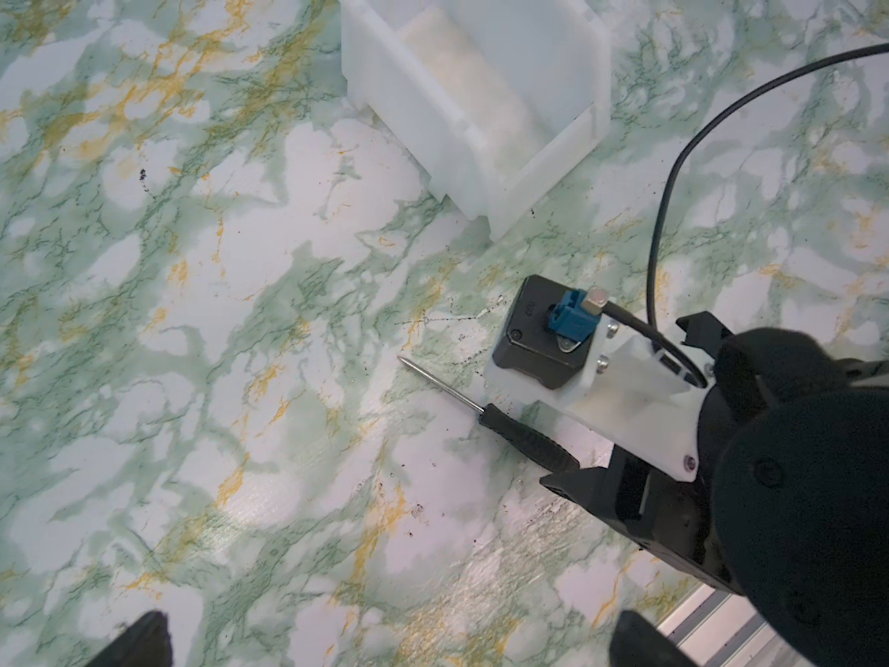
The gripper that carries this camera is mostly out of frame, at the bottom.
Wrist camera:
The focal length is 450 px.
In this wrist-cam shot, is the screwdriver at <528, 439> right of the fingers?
yes
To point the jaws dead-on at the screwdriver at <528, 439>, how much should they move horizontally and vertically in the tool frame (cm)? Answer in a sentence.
Shift 10 centimeters to the right and 9 centimeters down.
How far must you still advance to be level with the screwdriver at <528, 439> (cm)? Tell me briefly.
Approximately 20 centimeters.
